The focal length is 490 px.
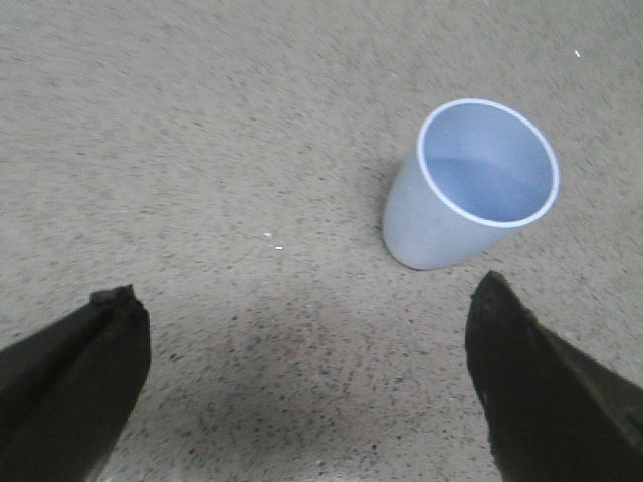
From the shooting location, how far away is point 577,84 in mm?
454

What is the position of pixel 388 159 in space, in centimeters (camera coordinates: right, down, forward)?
(5.1, -4.6, 38.1)

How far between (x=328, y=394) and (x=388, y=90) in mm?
246

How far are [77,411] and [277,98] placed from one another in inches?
13.17

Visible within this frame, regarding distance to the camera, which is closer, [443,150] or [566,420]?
[566,420]

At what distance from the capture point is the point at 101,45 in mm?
379

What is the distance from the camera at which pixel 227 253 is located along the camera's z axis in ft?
1.07

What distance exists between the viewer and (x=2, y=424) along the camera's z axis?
0.06 metres

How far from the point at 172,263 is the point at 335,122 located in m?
0.17

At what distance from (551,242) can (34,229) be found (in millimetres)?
357

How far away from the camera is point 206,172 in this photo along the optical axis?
1.142ft

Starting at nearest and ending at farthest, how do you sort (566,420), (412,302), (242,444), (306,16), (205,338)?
(566,420), (242,444), (205,338), (412,302), (306,16)

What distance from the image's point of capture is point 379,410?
0.983ft

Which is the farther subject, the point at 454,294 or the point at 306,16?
the point at 306,16

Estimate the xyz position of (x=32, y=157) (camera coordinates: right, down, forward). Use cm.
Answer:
(-19.2, -4.1, 33.0)

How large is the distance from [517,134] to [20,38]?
35.7 centimetres

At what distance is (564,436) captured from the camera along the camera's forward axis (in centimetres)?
7.4

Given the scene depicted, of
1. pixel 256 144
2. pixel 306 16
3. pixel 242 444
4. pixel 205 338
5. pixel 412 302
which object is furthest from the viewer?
pixel 306 16

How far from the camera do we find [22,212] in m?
0.31

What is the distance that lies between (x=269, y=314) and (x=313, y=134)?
5.71 inches

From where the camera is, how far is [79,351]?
0.08 meters

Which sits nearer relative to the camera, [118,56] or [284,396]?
[284,396]

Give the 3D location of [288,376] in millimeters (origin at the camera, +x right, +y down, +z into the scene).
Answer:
(-20, 95, 299)
